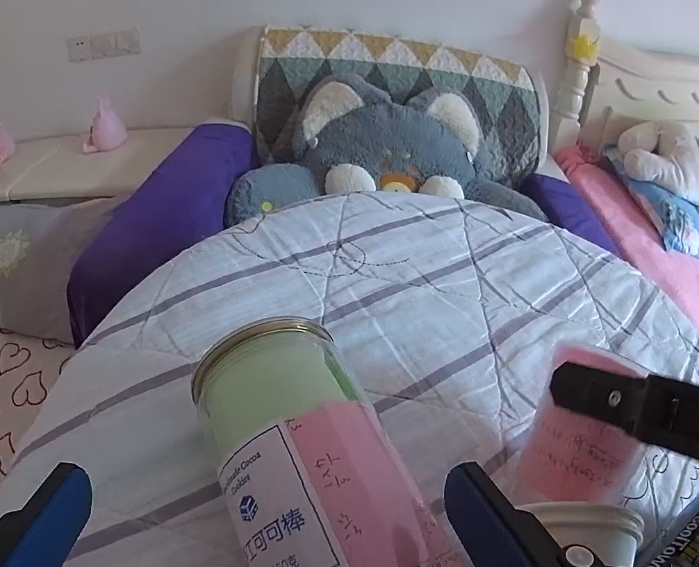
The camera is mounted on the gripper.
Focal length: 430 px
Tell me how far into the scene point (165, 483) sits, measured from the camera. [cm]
Around 16.2 cm

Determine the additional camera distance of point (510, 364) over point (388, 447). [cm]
Around 10.9 cm

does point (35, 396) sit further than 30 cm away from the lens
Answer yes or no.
Yes

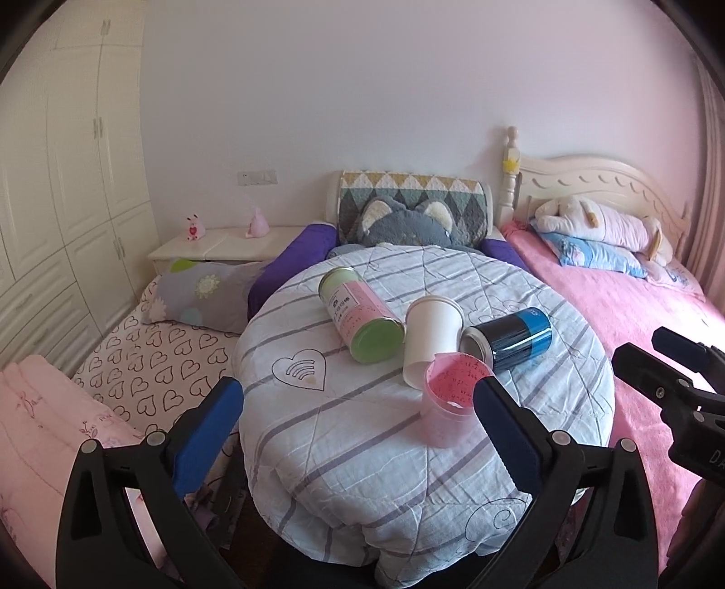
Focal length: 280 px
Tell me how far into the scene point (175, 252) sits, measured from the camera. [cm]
Around 130.7 cm

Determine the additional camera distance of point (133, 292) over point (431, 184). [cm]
Around 34.2 cm

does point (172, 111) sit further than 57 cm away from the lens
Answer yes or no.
Yes

